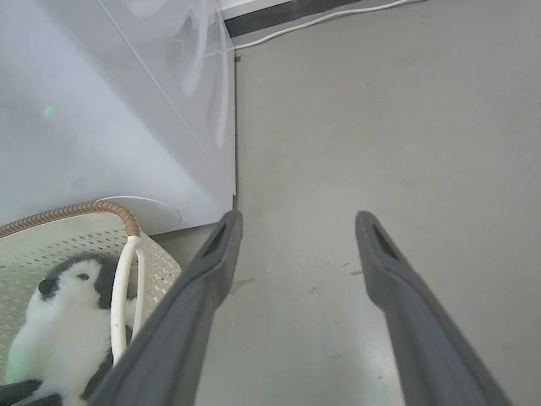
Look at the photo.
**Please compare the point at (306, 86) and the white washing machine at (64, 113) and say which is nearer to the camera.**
The white washing machine at (64, 113).

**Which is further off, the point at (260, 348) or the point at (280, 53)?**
The point at (280, 53).

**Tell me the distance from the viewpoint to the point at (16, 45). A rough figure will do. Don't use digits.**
One hundred eighty-seven millimetres.

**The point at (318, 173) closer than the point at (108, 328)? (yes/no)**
No.

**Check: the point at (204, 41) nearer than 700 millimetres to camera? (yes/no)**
Yes.

